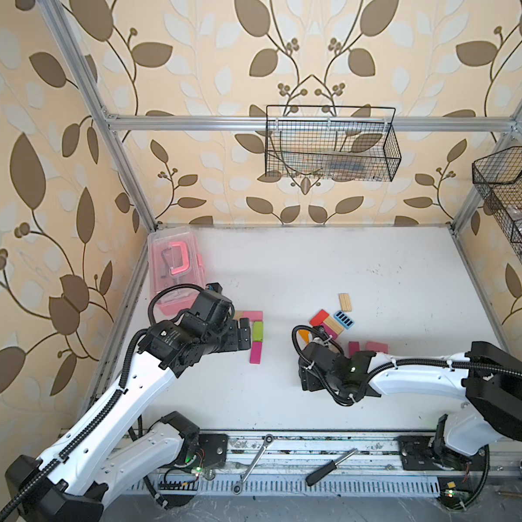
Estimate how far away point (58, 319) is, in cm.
75.2
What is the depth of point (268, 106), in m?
0.879
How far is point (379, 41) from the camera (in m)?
0.787
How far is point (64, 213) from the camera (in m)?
0.796
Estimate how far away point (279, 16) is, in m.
0.753
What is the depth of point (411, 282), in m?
1.069
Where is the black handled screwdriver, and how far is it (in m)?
(332, 466), 0.726 m
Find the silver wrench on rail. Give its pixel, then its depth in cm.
(269, 440), 77.3 cm
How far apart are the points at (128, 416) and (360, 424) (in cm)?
58.3
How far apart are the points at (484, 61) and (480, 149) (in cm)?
26.9
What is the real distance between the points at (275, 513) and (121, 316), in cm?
72.1
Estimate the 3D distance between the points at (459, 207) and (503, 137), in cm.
28.7
